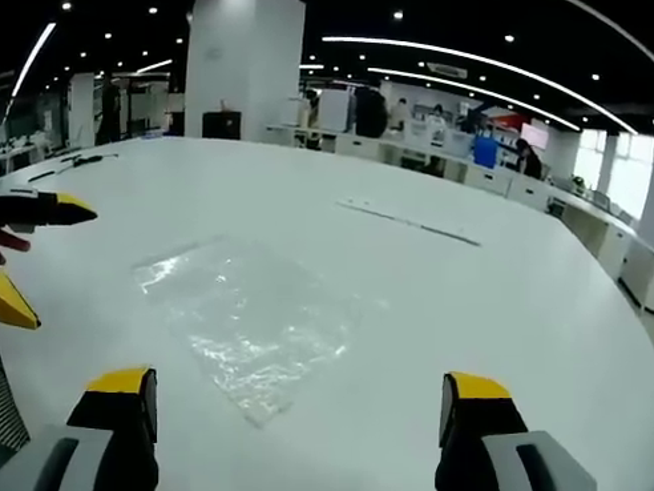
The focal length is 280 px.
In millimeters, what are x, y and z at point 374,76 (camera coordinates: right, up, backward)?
(1045, 3417, -4955)

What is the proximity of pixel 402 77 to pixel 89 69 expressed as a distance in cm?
647.1

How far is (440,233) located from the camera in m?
0.494

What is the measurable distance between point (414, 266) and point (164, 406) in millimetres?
325

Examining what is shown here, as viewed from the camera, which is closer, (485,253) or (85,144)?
(485,253)

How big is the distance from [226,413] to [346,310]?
15.0 centimetres

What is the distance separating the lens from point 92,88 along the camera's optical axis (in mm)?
3436

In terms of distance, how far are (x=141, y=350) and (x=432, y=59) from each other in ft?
19.731

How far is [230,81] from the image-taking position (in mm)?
2320

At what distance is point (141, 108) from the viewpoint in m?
4.468

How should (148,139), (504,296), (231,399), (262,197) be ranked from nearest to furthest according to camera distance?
(231,399)
(504,296)
(262,197)
(148,139)

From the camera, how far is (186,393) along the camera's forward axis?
0.515 ft

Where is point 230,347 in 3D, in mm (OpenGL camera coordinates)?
(-75, -82, -204)

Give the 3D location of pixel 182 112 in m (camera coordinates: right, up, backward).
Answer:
(-1.673, 1.582, -2.743)

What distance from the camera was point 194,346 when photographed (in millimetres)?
196

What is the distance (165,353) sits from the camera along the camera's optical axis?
0.182m

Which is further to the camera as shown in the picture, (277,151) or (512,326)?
(277,151)

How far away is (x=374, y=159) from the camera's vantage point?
225.3 cm

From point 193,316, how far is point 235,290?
0.055 meters

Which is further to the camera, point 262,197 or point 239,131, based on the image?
point 239,131

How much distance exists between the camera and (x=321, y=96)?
7.356ft

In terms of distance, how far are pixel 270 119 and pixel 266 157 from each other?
199.5cm

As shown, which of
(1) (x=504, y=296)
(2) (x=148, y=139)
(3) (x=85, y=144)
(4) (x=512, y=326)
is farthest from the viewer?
(3) (x=85, y=144)
